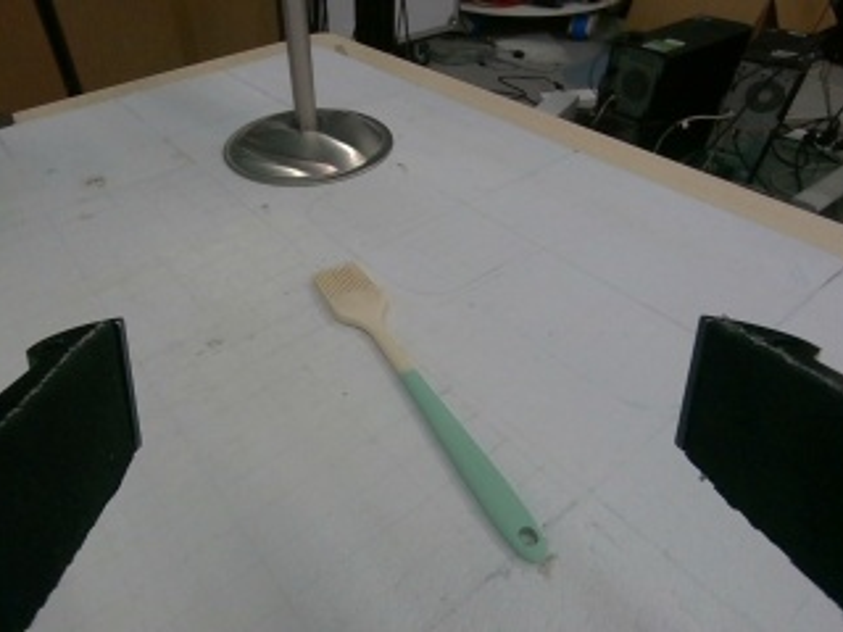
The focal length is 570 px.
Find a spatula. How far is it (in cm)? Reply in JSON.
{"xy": [354, 296], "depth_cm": 33.5}
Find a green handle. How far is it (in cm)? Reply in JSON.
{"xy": [493, 493], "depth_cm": 23.8}
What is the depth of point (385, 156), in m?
0.48
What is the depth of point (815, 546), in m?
0.07
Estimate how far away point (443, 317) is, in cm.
32.8
